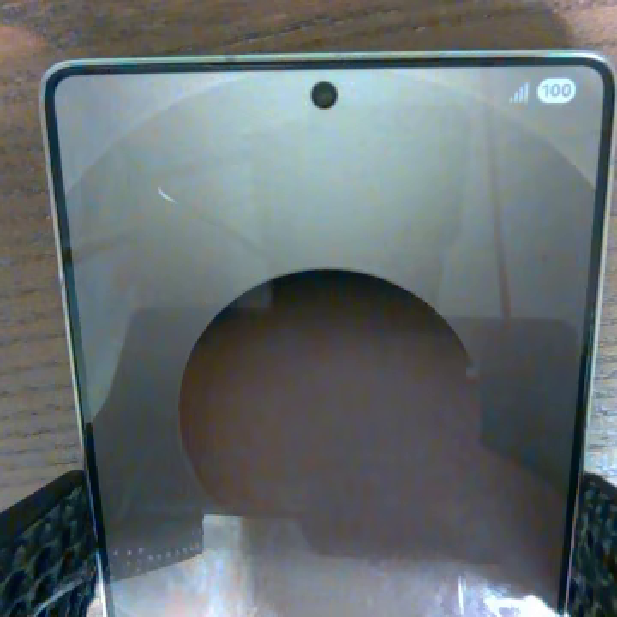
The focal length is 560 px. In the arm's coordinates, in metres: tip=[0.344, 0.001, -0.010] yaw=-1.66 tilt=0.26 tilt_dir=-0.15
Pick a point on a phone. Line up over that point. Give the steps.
Phone: pixel (331, 208)
Spot straight below the gripper: (328, 506)
Offset right in the image ≈ 0.000 m
Offset up in the image ≈ 0.050 m
Image right, in the arm's axes = (cos(yaw), sin(yaw)) = (cos(-1.66), sin(-1.66)) = (-0.089, -0.996)
Image up, in the arm's axes = (-sin(yaw), cos(yaw)) = (0.996, -0.089)
Move = offset right × image right + offset up × image up = 0.000 × (-0.089, -0.996) + 0.050 × (0.996, -0.089) = (0.050, -0.004) m
Target = tip + move = (0.344, 0.001) + (0.050, -0.004) = (0.394, -0.003) m
Distance to move = √(0.050² + (-0.004)²) = 0.050 m
Lined up before moving (within 0.02 m)? 0.050 ≥ 0.02, so no
